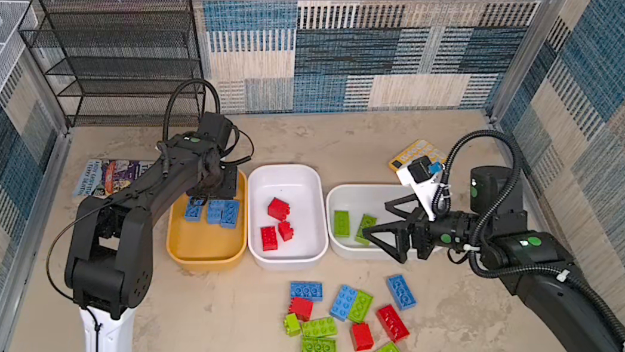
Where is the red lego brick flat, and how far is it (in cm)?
(270, 235), 97.9 cm
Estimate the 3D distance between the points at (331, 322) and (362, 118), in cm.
58.4
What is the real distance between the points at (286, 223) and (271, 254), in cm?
7.7
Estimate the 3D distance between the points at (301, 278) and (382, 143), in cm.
44.6
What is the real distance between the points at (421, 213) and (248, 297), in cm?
39.9
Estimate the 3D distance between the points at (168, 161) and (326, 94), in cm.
67.0
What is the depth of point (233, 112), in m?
1.26
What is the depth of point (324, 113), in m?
1.28
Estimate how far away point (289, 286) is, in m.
0.91
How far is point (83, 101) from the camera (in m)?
1.16
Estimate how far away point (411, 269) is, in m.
0.95
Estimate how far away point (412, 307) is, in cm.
89.2
